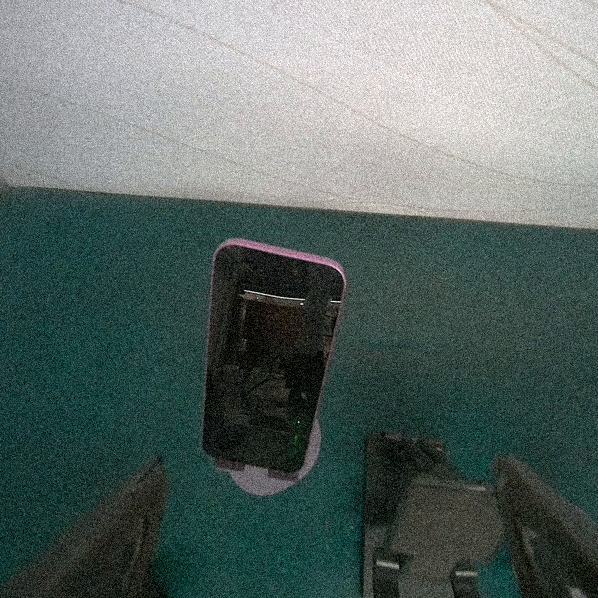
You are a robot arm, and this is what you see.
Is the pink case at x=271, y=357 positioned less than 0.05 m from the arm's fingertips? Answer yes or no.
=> no
